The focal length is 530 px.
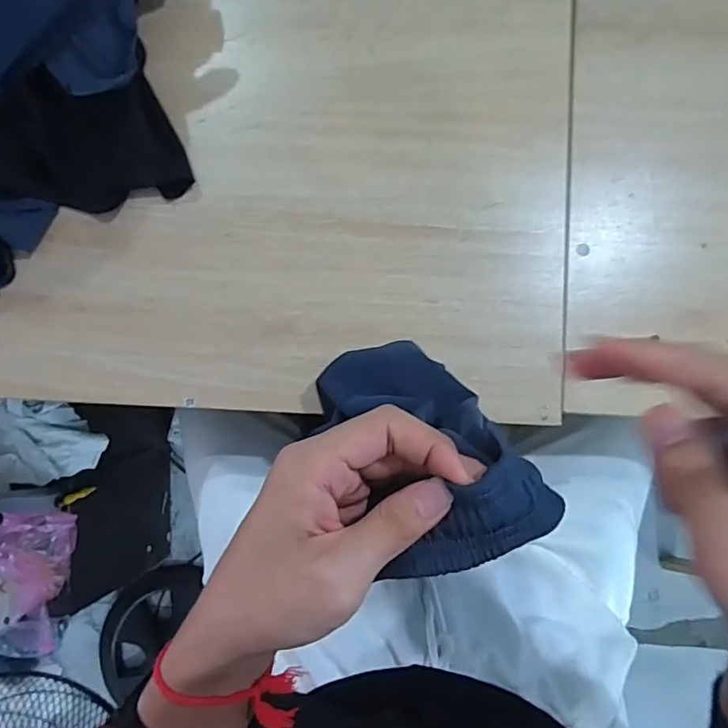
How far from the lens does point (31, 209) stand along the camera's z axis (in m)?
0.506

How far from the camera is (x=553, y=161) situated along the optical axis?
0.522 m

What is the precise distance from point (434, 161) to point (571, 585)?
1.381 ft

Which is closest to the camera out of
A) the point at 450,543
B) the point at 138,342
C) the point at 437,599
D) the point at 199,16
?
the point at 450,543

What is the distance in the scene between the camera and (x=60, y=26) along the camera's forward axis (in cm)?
43.6

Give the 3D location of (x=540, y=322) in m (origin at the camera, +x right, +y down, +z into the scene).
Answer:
(0.163, -0.037, 0.503)

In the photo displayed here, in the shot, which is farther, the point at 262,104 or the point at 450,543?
the point at 262,104

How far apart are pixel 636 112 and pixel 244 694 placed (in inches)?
22.81

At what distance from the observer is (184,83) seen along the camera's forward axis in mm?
533

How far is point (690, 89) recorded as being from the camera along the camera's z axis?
1.732 feet

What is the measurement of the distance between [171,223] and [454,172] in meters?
0.274

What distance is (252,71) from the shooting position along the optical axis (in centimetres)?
53.9

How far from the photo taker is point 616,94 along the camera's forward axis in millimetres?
528

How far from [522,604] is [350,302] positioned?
0.316 metres

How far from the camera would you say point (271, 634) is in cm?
21.6

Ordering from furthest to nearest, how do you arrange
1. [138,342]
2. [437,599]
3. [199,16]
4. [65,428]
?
[65,428]
[199,16]
[138,342]
[437,599]

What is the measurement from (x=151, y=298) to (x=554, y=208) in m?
0.390

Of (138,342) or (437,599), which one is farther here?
(138,342)

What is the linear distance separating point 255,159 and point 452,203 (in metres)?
0.194

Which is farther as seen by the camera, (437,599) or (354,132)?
(354,132)

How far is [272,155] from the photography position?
1.715 feet

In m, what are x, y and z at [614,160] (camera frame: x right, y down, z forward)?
(0.233, -0.188, 0.520)

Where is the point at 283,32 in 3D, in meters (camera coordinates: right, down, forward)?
(-0.082, -0.328, 0.545)
